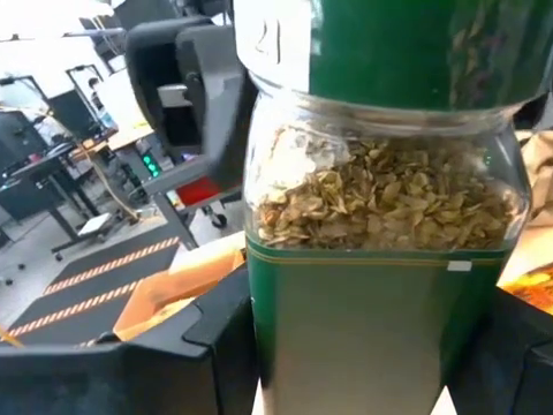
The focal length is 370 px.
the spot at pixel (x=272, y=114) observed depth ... 0.06 m.
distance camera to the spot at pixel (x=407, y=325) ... 0.07 m.
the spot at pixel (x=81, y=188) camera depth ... 4.57 m.
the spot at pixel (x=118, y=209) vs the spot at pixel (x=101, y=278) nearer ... The spot at pixel (x=101, y=278).
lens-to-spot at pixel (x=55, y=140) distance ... 4.36 m.
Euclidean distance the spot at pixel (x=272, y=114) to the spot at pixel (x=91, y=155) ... 4.94 m.
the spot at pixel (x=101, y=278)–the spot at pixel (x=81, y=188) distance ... 1.73 m.
